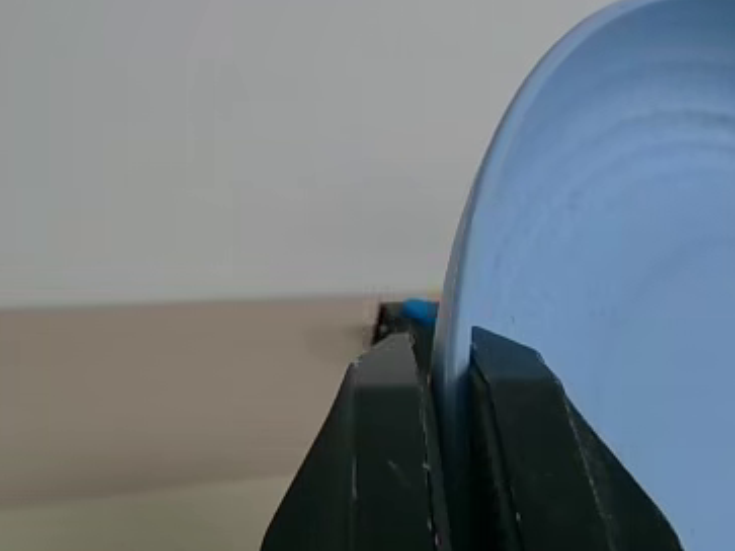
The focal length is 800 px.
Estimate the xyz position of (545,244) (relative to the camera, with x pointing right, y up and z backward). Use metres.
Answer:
(0.028, 0.005, -0.128)

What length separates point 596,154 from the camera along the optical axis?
14.2 centimetres

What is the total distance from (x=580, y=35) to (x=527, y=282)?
1.72 inches

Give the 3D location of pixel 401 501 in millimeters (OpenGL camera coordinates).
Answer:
(3, -19, -66)

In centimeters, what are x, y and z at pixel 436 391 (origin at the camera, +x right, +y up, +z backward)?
(0.7, -1.2, -8.3)

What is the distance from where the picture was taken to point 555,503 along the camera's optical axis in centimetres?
6.6

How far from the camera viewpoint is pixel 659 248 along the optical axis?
0.146 meters

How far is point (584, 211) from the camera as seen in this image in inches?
5.40

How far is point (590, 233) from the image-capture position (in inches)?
5.37

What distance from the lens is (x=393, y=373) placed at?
0.079 meters

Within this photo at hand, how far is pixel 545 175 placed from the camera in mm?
131

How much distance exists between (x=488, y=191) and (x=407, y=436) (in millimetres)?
48

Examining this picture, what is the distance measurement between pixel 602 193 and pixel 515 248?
2.8cm

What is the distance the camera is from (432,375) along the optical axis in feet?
0.280

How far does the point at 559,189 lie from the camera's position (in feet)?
0.438
